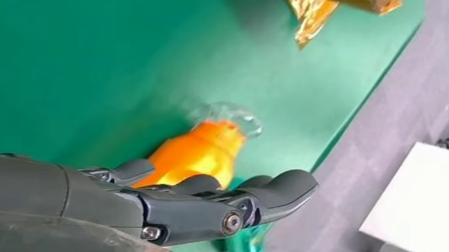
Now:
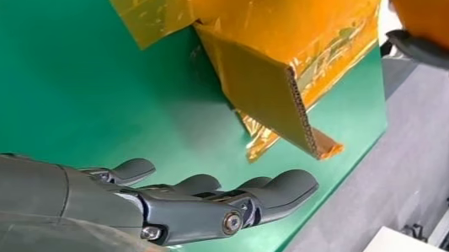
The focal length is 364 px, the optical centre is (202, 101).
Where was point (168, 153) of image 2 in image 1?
[222, 35]
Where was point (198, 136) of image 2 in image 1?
[248, 18]
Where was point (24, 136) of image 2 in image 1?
[89, 9]
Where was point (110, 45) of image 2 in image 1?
out of view
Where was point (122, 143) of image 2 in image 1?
[179, 21]
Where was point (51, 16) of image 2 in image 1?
out of view
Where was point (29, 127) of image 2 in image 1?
out of view
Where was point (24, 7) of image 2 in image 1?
out of view
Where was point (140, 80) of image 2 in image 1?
out of view
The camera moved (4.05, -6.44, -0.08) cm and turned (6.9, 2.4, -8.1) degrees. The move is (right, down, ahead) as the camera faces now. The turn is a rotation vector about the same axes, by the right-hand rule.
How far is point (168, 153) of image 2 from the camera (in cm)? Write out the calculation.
In image 1: (222, 35)
Lens distortion: small
Corrected for the turn = (222, 35) rotated by (-6.9, -2.4, 8.1) degrees = (212, 82)
Disparity in y = 82 − 153 = -71 px
Pixels from centre = 82 − 101 = -19 px
Depth = (focal length × move down − pixels from centre × move ahead) / disparity = (364 × (-6.44) − (-19) × (-0.08)) / (-71) = (-2344.16 − 1.52) / (-71) = -2345.68 / (-71) = 33.0 cm
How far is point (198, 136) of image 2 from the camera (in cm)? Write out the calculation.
In image 1: (248, 18)
Lens distortion: small
Corrected for the turn = (248, 18) rotated by (-6.9, -2.4, 8.1) degrees = (240, 69)
Disparity in y = 69 − 136 = -67 px
Pixels from centre = 69 − 101 = -32 px
Depth = (focal length × move down − pixels from centre × move ahead) / disparity = (364 × (-6.44) − (-32) × (-0.08)) / (-67) = (-2344.16 − 2.56) / (-67) = -2346.72 / (-67) = 35.0 cm
